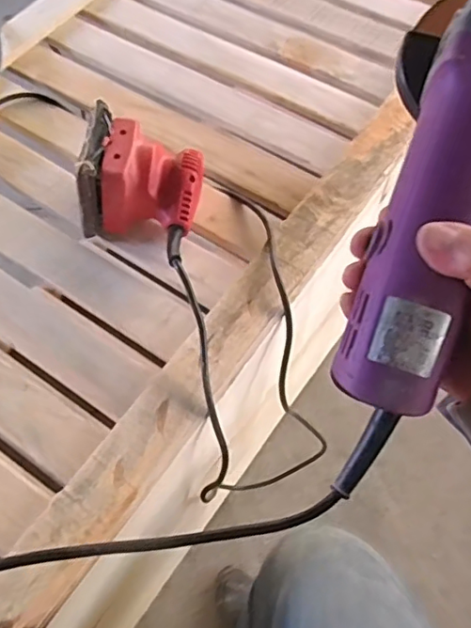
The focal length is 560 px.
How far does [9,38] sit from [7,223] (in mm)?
340

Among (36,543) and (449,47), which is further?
(36,543)

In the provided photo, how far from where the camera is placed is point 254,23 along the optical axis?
870 millimetres

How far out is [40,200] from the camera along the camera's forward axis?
27.12 inches

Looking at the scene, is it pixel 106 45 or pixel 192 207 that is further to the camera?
pixel 106 45

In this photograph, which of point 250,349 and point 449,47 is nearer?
point 449,47

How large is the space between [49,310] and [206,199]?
234 mm

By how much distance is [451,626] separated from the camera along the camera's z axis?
2.994 feet

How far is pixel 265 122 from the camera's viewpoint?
30.02 inches

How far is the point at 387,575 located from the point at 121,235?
46.5cm

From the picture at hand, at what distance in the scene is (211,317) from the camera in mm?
600

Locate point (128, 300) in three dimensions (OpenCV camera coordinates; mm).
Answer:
(-121, -15, 632)

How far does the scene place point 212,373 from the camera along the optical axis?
568mm

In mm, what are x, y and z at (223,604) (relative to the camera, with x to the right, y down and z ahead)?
(-21, 483, 913)

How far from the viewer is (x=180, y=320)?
604mm

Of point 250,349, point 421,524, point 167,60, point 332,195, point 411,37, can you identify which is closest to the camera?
point 411,37

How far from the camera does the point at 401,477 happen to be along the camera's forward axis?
3.504 feet

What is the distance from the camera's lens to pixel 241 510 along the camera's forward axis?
3.321 feet

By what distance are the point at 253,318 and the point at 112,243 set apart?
196 mm

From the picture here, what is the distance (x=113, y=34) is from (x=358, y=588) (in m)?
0.814

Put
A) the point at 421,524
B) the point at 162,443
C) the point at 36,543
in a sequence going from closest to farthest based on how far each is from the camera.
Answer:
1. the point at 36,543
2. the point at 162,443
3. the point at 421,524

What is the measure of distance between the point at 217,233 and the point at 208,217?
1.07 inches

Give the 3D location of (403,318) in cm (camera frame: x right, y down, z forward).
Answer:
(8.8, 0.3, 30.1)
